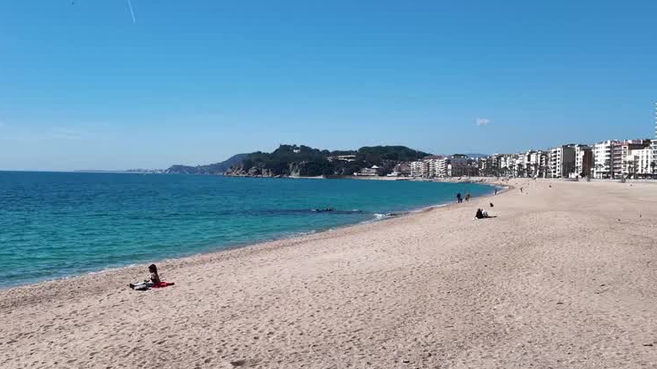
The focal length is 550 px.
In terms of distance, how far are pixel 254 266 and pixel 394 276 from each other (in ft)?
18.5

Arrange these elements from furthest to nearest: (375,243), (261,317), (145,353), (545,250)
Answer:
(375,243)
(545,250)
(261,317)
(145,353)

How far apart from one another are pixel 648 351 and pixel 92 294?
13614 mm

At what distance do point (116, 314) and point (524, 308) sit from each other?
936 cm

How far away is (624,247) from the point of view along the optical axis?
69.8 feet

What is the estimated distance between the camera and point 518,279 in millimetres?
15638

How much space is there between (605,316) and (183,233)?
2808 centimetres

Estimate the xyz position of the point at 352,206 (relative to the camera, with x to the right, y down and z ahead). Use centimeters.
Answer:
(276, 279, 6773)

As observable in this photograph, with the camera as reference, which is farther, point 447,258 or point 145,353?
point 447,258

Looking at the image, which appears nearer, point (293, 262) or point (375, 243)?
point (293, 262)

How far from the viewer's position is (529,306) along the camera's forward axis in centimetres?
1264

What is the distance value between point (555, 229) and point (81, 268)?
21.7 meters

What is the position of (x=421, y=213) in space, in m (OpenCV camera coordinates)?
(8.00, 2.61, 48.78)

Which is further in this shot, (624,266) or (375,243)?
(375,243)

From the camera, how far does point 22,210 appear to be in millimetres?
52134

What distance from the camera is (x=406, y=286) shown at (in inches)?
587

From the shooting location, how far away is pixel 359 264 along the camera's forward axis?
1887 cm

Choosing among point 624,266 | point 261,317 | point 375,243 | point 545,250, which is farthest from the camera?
point 375,243

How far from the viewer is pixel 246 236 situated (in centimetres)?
3449

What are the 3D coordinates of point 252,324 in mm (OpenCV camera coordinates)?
(-1593, 2929, 11377)

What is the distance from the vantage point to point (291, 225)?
139 ft

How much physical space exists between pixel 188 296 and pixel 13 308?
457 centimetres

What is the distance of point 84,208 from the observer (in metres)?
56.2
